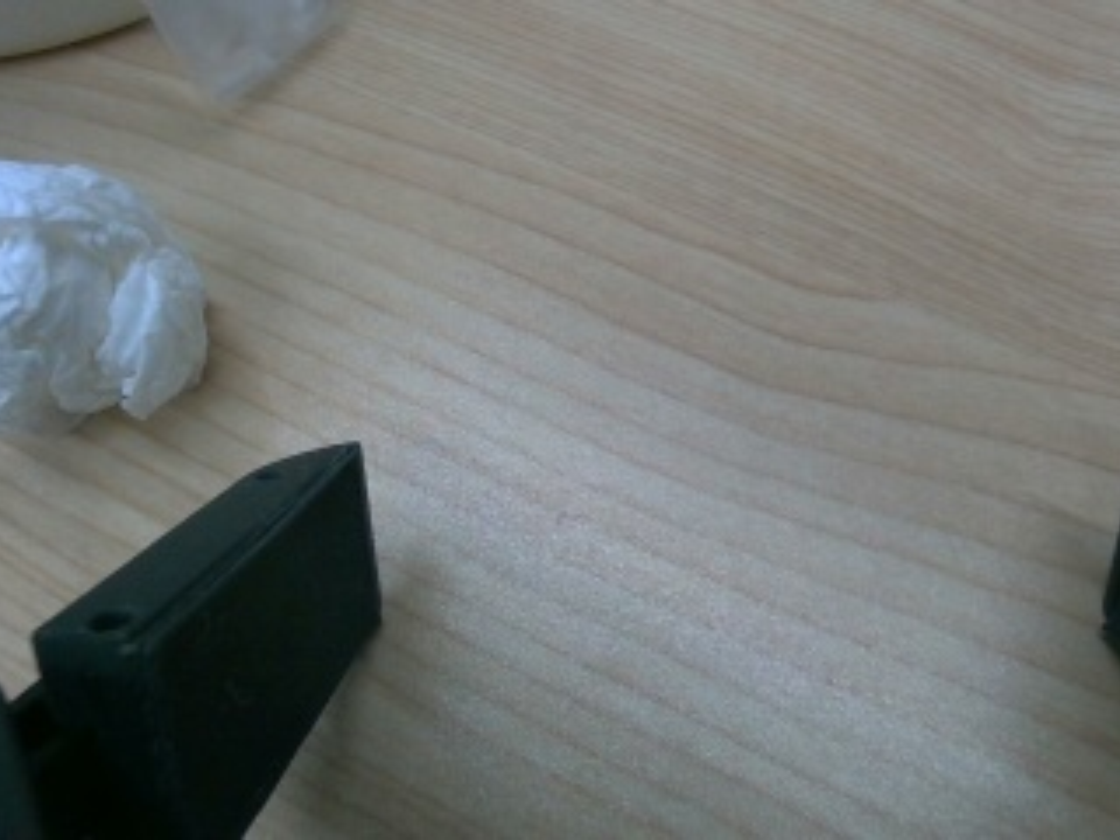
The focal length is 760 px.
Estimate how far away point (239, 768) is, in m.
0.06
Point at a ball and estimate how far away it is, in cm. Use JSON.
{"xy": [54, 292], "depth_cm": 8.4}
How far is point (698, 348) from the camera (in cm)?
11.0
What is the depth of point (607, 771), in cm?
8.6
